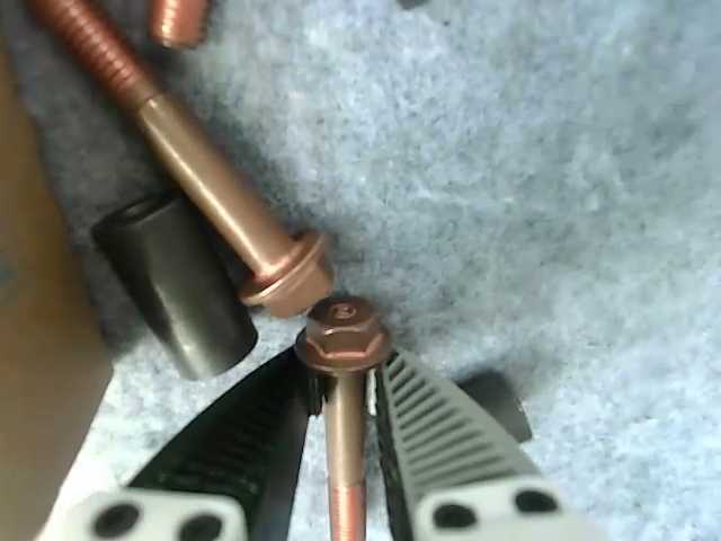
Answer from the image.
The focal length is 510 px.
the spot at (678, 162) further than 0.054 metres from cam
(Y/N)
Answer:
Y
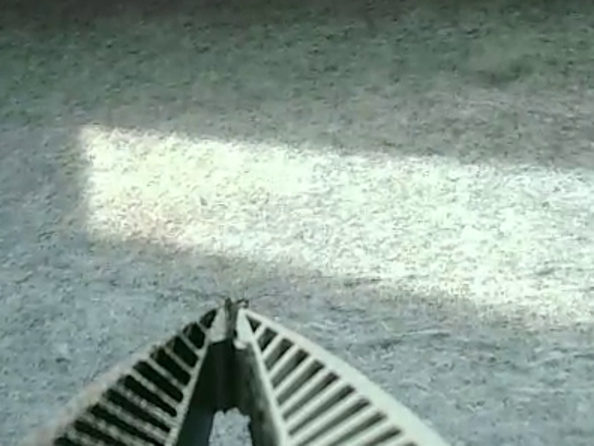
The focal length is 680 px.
the spot at (201, 0) further than 0.2 metres from cam
(Y/N)
Answer:
Y
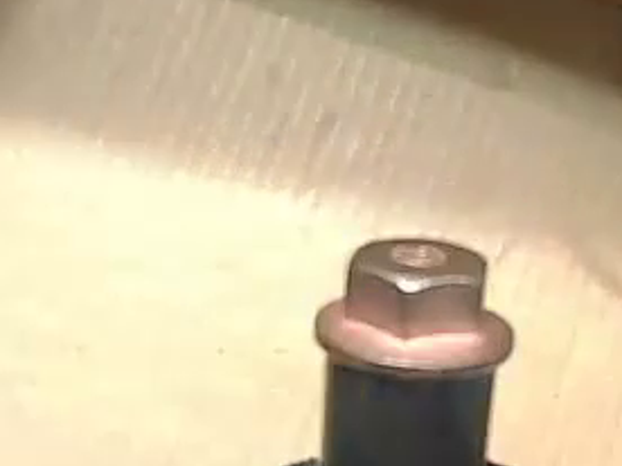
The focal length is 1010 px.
the spot at (219, 341) further than 0.35 metres from cam
(Y/N)
Answer:
N
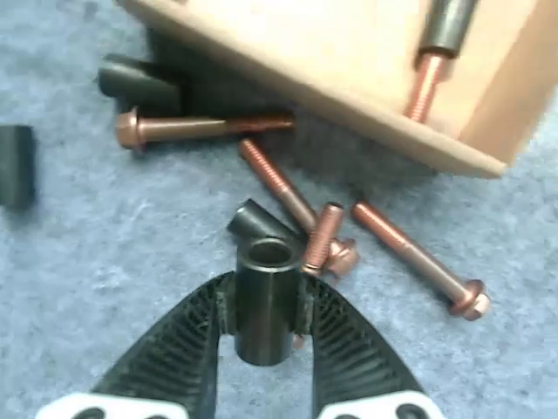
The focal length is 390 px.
the spot at (155, 122) further than 0.08 metres from cam
(Y/N)
Answer:
Y
